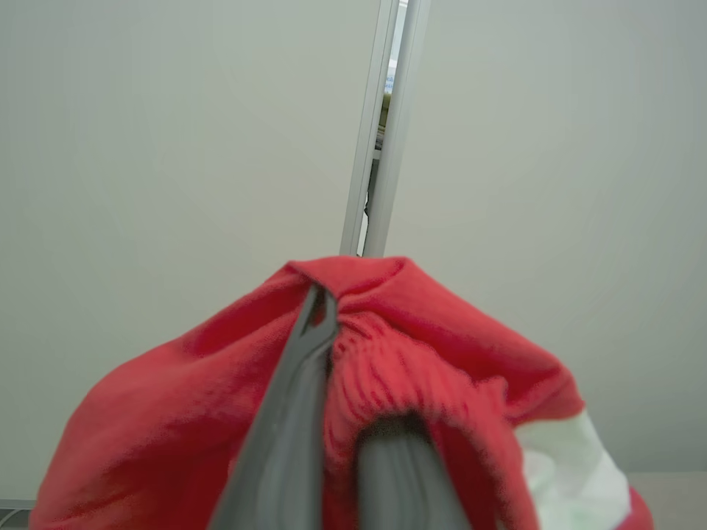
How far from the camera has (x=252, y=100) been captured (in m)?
0.529

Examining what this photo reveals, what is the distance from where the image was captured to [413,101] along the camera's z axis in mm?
581

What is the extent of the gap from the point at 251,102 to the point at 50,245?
0.363 meters

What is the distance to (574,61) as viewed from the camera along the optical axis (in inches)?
24.65

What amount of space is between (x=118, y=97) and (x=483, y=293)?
0.673m

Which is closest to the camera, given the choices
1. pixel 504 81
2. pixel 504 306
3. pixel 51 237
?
pixel 51 237

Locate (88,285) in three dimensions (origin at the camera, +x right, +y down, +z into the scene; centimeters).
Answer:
(-40.2, 3.1, 52.6)

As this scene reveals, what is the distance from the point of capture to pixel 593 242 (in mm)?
716

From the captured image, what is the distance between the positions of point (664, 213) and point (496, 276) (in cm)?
40.5

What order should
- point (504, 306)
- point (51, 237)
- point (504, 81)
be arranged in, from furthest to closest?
point (504, 306) → point (504, 81) → point (51, 237)

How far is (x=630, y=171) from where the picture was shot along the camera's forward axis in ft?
2.297

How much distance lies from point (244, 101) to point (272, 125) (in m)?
0.051

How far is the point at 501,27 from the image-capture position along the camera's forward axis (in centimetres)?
58.6

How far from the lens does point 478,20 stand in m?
0.575

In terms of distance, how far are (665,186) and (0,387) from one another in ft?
4.116

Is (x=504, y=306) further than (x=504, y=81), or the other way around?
(x=504, y=306)

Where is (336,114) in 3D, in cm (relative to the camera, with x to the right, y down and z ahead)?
(-2.7, -23.6, 56.1)

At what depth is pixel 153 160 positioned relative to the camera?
0.515 meters

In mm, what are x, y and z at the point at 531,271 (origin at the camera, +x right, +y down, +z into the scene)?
(340, 14, 697)

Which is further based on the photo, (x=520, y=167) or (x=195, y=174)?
(x=520, y=167)

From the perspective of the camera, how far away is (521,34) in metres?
0.595

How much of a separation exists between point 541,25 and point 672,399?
911 mm
